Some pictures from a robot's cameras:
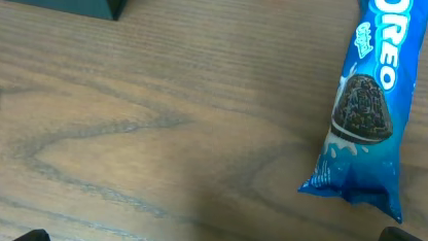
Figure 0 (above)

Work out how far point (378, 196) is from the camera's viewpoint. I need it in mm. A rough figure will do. 177 millimetres
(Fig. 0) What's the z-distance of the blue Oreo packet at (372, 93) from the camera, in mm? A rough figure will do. 191 millimetres
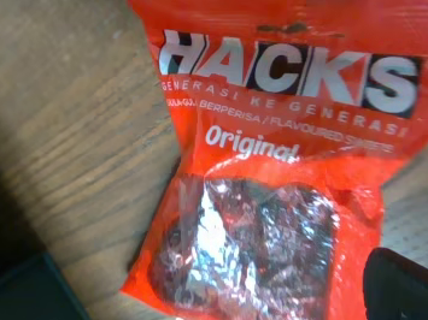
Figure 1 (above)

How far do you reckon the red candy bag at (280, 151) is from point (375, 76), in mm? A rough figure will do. 38 millimetres
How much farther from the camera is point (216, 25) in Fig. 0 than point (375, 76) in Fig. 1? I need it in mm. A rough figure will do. 135 millimetres
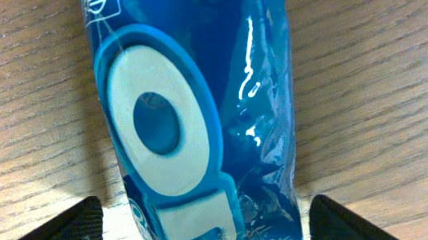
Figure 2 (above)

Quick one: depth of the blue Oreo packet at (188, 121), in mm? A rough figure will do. 49 millimetres
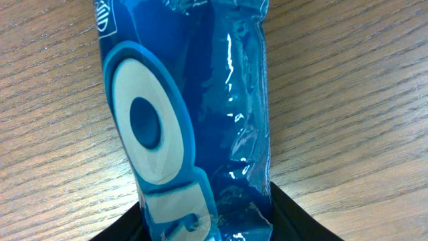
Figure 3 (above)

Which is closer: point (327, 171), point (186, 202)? Point (186, 202)
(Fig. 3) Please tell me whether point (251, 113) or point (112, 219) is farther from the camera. Point (112, 219)
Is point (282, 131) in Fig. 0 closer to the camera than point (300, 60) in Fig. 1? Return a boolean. False
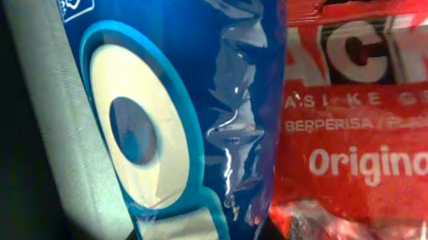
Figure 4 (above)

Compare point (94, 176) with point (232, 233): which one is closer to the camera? Point (232, 233)
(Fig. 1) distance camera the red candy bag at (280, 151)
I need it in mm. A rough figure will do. 138 millimetres
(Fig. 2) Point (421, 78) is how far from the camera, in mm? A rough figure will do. 91 millimetres
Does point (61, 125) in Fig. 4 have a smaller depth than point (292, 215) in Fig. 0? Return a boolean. True
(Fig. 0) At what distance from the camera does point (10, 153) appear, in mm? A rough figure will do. 213 millimetres
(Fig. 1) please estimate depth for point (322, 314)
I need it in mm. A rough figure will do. 159 millimetres
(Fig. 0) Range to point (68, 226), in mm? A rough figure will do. 196 millimetres
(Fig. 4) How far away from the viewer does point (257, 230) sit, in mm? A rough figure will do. 62 millimetres
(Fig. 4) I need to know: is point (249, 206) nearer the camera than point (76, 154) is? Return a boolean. True
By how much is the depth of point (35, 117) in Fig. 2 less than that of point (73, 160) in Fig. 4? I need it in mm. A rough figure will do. 45 millimetres
